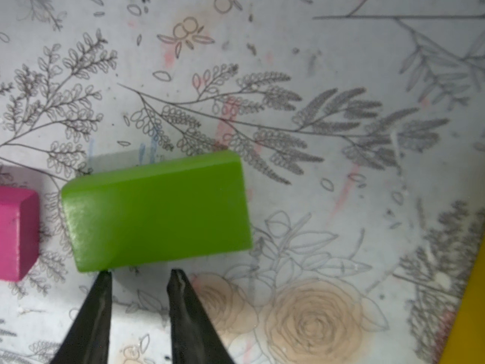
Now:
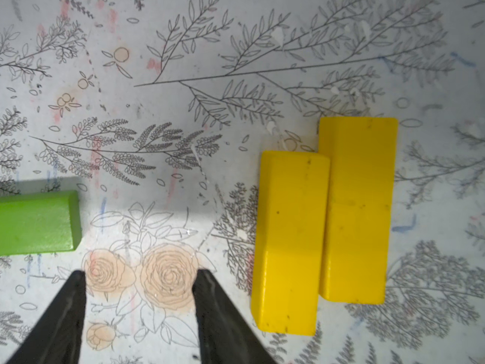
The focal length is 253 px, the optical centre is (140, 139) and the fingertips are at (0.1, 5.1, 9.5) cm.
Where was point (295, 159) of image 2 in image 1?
out of view
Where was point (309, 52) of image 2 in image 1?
out of view
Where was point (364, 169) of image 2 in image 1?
out of view
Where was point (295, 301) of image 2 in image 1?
out of view
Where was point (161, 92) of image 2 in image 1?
[358, 34]
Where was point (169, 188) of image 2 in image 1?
[339, 194]
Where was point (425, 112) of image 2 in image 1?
out of view
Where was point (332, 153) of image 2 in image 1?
out of view
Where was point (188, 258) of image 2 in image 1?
[347, 305]
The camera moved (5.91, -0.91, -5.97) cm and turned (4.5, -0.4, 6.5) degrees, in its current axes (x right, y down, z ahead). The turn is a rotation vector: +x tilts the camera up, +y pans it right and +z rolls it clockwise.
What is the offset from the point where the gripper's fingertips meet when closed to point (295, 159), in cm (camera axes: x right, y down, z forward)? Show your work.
Same point in image 1: out of view, so can't triangulate
Estimated depth ≈ 13.0 cm
Right of the camera = (x - centre x) * depth / focal length = (295 - 140) * 13.0 / 253 = 8.0 cm
Down from the camera = (y - centre y) * depth / focal length = (159 - 139) * 13.0 / 253 = 1.0 cm
From the fingertips = (right, down, depth) - fingertips = (8.0, 1.0, 13.0) - (0.1, 5.1, 9.5) = (7.9, -4.1, 3.5) cm
Between the fingers? no
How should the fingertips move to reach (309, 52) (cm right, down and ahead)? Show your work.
Same point in image 1: out of view, so can't triangulate
Estimated depth ≈ 14.0 cm
Right of the camera ≈ 9.4 cm
Down from the camera ≈ -4.5 cm
From the fingertips = (right, down, depth) - fingertips = (9.4, -4.5, 14.0) - (0.1, 5.1, 9.5) = (9.3, -9.6, 4.5) cm
Between the fingers? no
